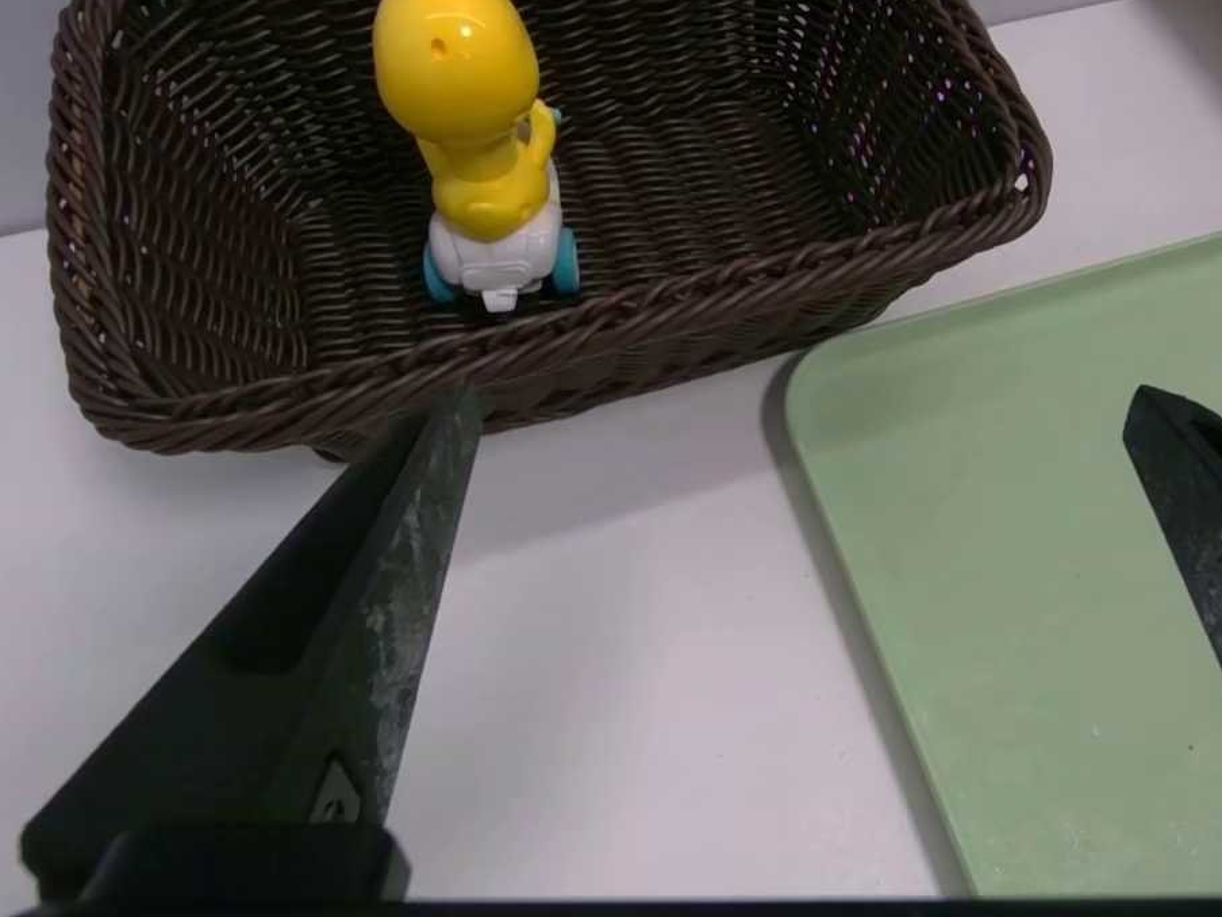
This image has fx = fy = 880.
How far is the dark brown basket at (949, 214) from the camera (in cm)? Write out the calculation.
Physical size: about 30.4 cm
Edge pixels: (46, 202), (1046, 202)
Apparent size = 1046 - 46 = 1000 px
Depth = focal length * physical size / apparent size = 880 * 30.4 / 1000 = 26.8 cm
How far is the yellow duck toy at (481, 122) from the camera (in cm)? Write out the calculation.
Physical size: about 4.4 cm
Edge pixels: (418, 144), (542, 102)
Apparent size = sqrt((542 - 418)^2 + (144 - 102)^2) = 131 px
Depth = focal length * physical size / apparent size = 880 * 4.4 / 131 = 29.6 cm
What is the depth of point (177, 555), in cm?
31.7
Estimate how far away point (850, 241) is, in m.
0.263
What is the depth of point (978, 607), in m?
0.306
